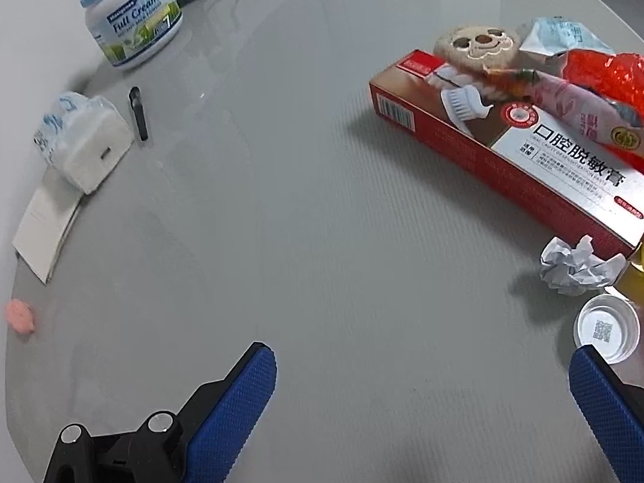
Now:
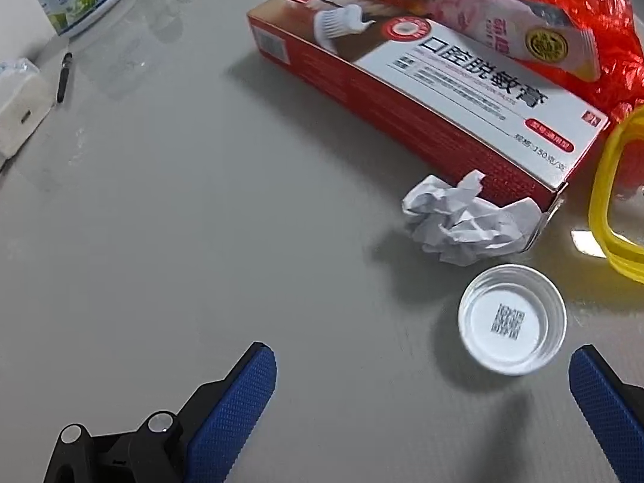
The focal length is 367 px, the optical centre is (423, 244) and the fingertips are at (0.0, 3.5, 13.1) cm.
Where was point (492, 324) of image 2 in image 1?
[593, 333]
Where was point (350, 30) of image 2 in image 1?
[476, 113]
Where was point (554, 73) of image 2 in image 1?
[626, 156]
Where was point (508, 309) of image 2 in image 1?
[602, 323]
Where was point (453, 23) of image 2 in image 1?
[551, 109]
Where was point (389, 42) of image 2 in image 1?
[511, 128]
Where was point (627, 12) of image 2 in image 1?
out of view
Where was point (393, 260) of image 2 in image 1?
[525, 294]
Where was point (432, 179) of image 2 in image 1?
[556, 239]
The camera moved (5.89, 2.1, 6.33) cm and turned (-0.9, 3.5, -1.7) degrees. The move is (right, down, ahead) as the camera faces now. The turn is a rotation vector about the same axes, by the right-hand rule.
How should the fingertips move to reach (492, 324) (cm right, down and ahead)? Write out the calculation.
Match in image 1: (593, 333)
Lens distortion: too large to triangulate
Estimated depth ≈ 13.4 cm
Right of the camera = (x - centre x) × depth / focal length = (492 - 423) × 13.4 / 367 = 2.5 cm
Down from the camera = (y - centre y) × depth / focal length = (324 - 244) × 13.4 / 367 = 2.9 cm
Offset = (right, down, depth) - fingertips = (2.5, 2.9, 13.4) - (0.0, 3.5, 13.1) = (2.5, -0.6, 0.3) cm
Between the fingers? maybe
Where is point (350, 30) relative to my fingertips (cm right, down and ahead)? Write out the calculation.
Match in image 1: (476, 113)
Lens distortion: too large to triangulate
Estimated depth ≈ 15.8 cm
Right of the camera ≈ -3.6 cm
Down from the camera ≈ -10.7 cm
Offset = (right, down, depth) - fingertips = (-3.6, -10.7, 15.8) - (0.0, 3.5, 13.1) = (-3.6, -14.2, 2.7) cm
Between the fingers? no
